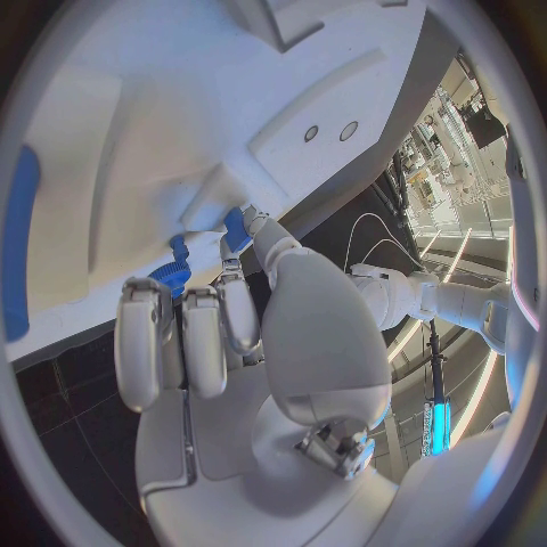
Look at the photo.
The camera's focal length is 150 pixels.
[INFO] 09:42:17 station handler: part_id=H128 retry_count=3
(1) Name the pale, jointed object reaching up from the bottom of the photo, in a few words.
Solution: A robot hand
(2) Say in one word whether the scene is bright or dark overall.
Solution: Bright
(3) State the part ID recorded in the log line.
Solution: The part ID recorded in the log line is H128.
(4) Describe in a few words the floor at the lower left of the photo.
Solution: Dark, with thin lines
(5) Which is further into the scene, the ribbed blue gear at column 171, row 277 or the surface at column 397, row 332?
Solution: The surface at column 397, row 332.
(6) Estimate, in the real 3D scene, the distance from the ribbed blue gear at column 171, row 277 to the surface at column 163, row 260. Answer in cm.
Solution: 2.1 centimetres.
